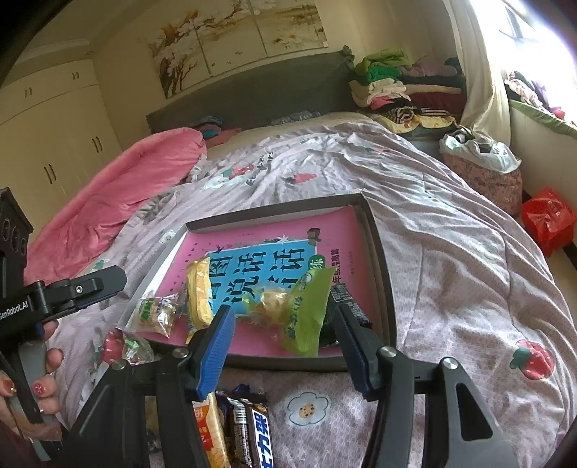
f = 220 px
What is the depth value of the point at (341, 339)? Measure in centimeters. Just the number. 10.0
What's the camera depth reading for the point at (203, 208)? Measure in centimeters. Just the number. 43.4
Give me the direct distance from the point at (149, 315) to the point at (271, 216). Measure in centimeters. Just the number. 22.1
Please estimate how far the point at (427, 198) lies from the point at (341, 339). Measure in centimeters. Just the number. 29.1
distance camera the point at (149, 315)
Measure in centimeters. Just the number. 20.7
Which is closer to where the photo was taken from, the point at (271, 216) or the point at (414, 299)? point at (414, 299)
